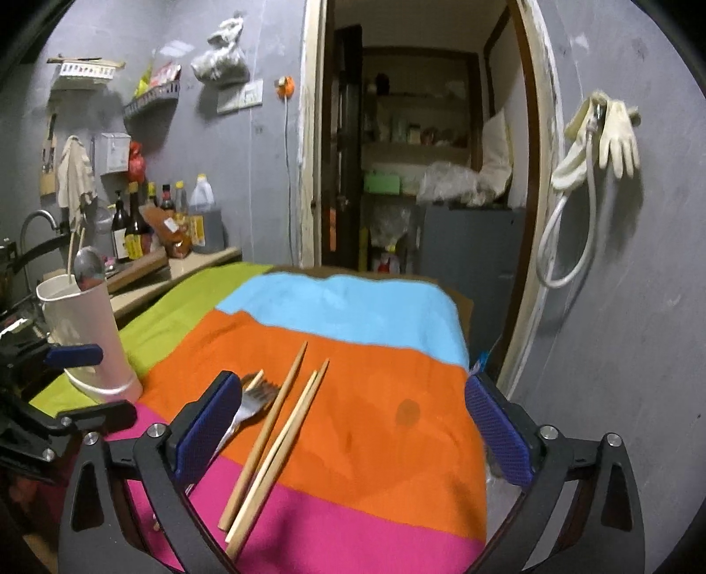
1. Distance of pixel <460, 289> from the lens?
~1.100 metres
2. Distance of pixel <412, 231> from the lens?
~1.334 metres
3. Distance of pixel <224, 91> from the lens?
~0.620 metres
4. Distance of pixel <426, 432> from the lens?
~0.200 metres
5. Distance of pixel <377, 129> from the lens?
~1.692 metres
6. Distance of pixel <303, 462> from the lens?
~0.174 metres
